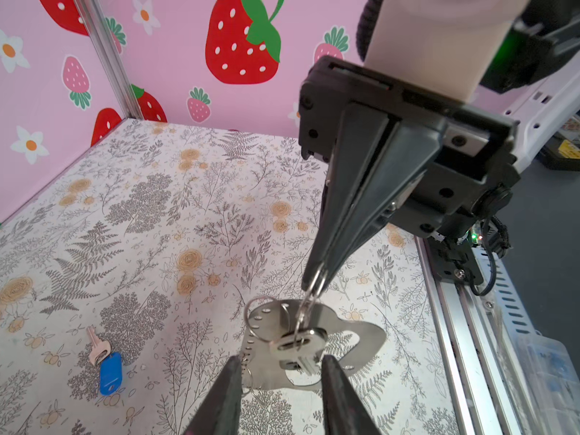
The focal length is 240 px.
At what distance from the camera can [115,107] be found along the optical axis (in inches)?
26.04

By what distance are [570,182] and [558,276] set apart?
292 mm

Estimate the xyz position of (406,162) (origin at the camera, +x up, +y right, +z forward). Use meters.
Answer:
(0.021, 0.049, 0.104)

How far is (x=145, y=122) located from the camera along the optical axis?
2.139 ft

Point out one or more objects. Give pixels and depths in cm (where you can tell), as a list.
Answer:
- keyring (364, 339)
- blue-tagged key (108, 371): 26.7 cm
- hanging silvery key (297, 348)

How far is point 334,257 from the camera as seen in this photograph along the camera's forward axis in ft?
0.334

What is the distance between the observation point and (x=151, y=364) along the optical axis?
0.925 ft

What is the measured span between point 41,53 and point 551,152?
1106 mm

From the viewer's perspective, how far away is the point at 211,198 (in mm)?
473

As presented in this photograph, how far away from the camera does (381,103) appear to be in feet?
0.375

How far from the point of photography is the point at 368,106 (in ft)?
0.376

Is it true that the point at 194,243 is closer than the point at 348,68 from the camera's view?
No

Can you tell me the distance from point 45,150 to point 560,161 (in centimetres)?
111.5

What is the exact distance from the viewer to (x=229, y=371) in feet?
0.265

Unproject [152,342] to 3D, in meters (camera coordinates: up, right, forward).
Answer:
(-0.149, -0.175, 0.298)

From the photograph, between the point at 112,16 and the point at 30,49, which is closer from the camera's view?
the point at 30,49

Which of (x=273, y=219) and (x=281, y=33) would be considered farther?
(x=281, y=33)

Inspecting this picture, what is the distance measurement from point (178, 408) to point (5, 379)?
0.207 metres
